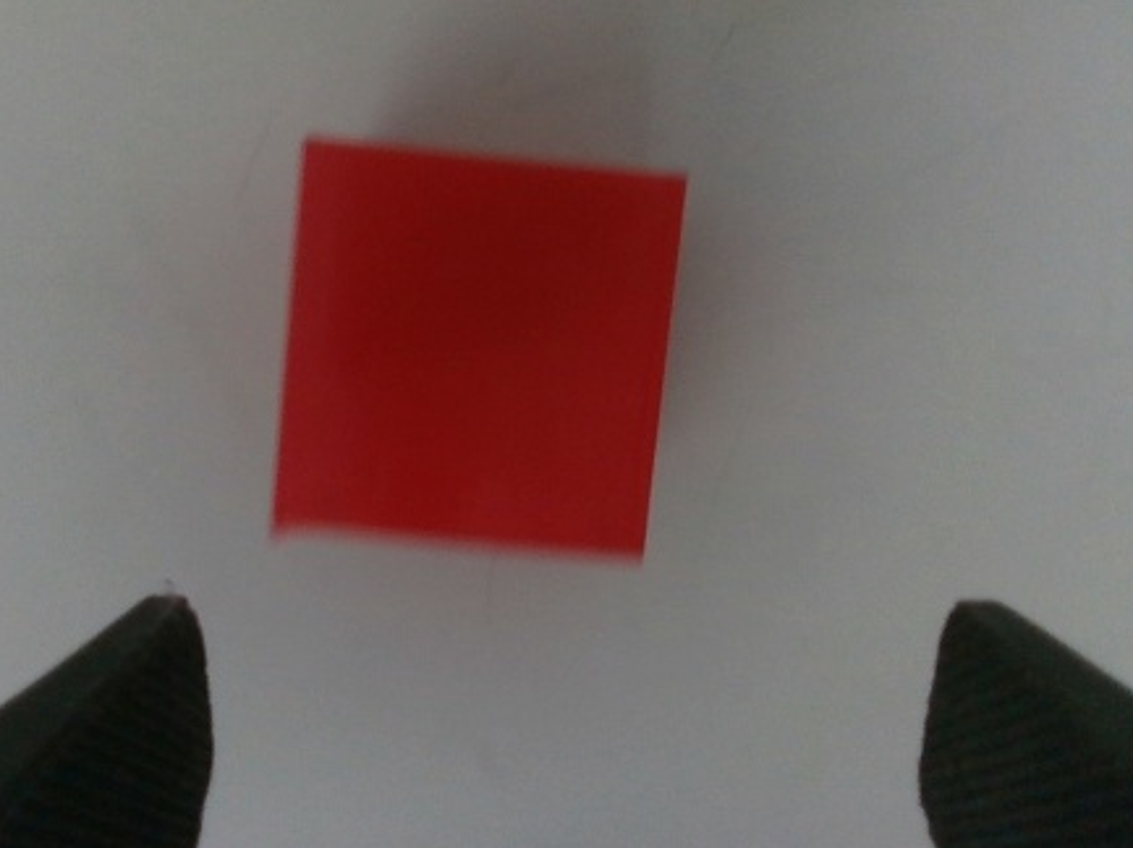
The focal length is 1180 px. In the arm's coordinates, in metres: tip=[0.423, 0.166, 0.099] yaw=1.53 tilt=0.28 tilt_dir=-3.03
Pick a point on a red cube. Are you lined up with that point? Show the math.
Red cube: at (474, 341)
Where the gripper would land: (558, 522)
Gap right in the image ≈ -0.011 m
Gap up in the image ≈ 0.034 m
Image right, in the arm's axes = (cos(yaw), sin(yaw)) = (cos(1.53), sin(1.53)) = (0.041, 0.999)
Image up, in the arm's axes = (-sin(yaw), cos(yaw)) = (-0.999, 0.041)
Move = gap right × image right + gap up × image up = -0.011 × (0.041, 0.999) + 0.034 × (-0.999, 0.041) = (-0.034, -0.010) m
Goal = tip + move = (0.423, 0.166) + (-0.034, -0.010) = (0.389, 0.156) m
Length of the move = √((-0.034)² + (-0.010)²) = 0.035 m
Lined up (within 0.02 m)? 0.035 ≥ 0.02, so no
